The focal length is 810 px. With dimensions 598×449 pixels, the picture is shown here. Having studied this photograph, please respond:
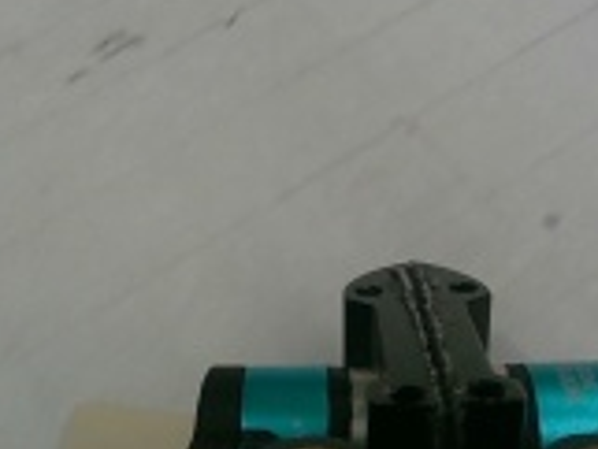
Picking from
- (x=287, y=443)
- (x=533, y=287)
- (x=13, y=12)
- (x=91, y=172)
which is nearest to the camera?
(x=287, y=443)

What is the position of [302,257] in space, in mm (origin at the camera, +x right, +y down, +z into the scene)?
(1, 5, 124)

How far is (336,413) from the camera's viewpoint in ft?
0.257

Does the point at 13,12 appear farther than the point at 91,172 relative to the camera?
Yes

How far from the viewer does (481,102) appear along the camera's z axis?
13.6cm

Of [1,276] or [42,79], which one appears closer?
[1,276]

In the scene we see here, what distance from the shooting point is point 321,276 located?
4.79 inches

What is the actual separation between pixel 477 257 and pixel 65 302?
63 mm

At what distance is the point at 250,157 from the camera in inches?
5.32

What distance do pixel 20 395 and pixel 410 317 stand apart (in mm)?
62

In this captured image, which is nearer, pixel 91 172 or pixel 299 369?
pixel 299 369

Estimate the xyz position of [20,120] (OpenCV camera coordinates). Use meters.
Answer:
(-0.049, -0.018, 0.146)

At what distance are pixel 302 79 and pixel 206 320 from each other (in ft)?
0.157

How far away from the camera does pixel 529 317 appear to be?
11.4cm

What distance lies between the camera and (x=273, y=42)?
0.149m

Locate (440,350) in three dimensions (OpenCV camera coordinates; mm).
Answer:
(14, 13, 81)

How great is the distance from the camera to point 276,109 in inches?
5.52

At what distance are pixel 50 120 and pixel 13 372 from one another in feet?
0.156

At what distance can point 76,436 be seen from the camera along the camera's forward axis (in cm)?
11.3

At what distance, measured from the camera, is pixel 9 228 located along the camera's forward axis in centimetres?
13.3

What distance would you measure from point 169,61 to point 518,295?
75mm

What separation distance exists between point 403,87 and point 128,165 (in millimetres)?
48

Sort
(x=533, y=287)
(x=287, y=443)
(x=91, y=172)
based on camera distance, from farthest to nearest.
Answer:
1. (x=91, y=172)
2. (x=533, y=287)
3. (x=287, y=443)
